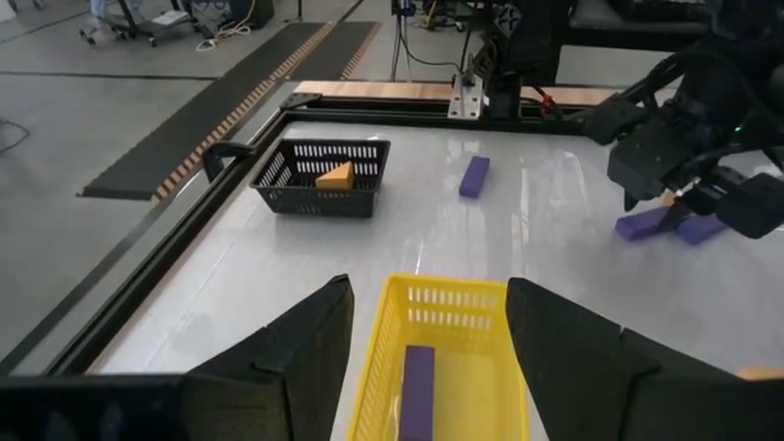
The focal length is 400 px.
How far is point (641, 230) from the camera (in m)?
0.467
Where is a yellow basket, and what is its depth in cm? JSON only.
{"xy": [442, 312], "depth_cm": 38.0}
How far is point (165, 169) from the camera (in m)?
2.437
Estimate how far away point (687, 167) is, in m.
0.317
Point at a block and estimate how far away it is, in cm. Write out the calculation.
Pixel: (336, 179)
Edge pixels: (321, 175), (353, 175)
Size in pixels = 353 - 321 = 32 px
Physical size ~ 4.4 cm
Depth = focal length * physical size / size in pixels = 400 * 4.4 / 32 = 55.0 cm
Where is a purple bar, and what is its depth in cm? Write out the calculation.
Pixel: (420, 354)
Edge pixels: (402, 393), (432, 393)
Size in pixels = 432 - 402 = 30 px
Physical size ~ 2.4 cm
Depth = focal length * physical size / size in pixels = 400 * 2.4 / 30 = 32.0 cm
